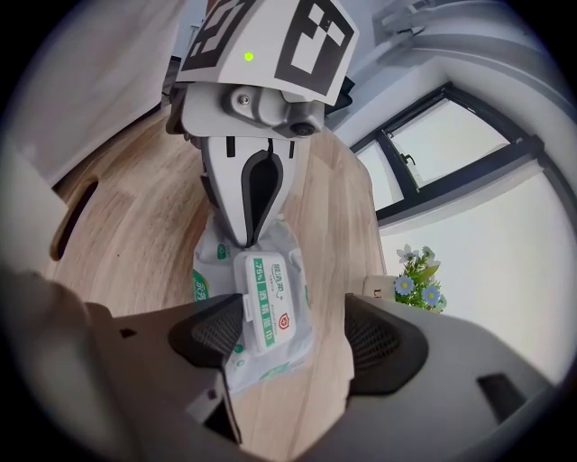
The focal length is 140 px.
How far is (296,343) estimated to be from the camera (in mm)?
131

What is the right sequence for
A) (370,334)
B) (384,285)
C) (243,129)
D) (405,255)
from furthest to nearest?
(405,255) > (384,285) > (243,129) > (370,334)

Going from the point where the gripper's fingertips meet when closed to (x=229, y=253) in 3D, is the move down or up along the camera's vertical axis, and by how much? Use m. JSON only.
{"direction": "up", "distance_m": 0.031}

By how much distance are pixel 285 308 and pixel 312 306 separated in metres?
0.092

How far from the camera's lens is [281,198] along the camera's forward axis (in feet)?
0.481

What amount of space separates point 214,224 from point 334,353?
0.293 metres

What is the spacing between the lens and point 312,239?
253mm

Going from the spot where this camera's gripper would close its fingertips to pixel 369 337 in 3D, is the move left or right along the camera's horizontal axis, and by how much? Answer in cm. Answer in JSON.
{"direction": "right", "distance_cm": 4.0}

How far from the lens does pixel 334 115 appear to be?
1.221m

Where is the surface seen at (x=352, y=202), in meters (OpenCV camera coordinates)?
(0.187, -0.086, 0.401)

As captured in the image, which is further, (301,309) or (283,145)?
(301,309)

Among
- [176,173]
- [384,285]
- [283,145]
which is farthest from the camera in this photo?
[384,285]

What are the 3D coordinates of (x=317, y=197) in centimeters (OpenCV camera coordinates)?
(5.9, -7.6, 30.5)

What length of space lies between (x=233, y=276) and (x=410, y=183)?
39.53 inches

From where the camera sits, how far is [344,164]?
0.478m

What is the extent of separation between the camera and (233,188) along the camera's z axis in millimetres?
108

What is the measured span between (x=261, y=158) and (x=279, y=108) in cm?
4.4

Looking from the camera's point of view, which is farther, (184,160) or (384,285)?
(384,285)

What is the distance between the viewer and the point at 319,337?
192mm

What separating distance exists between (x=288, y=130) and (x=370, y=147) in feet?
4.743

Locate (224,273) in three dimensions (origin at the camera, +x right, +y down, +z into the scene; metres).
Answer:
(-0.061, 0.039, 0.112)

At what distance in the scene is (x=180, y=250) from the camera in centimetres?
12.9

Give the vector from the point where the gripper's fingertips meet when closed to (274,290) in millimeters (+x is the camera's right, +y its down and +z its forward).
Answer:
(-11, 8, 26)

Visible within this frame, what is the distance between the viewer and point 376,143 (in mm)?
1035

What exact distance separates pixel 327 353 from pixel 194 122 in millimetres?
339

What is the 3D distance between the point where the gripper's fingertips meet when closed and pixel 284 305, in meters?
0.039
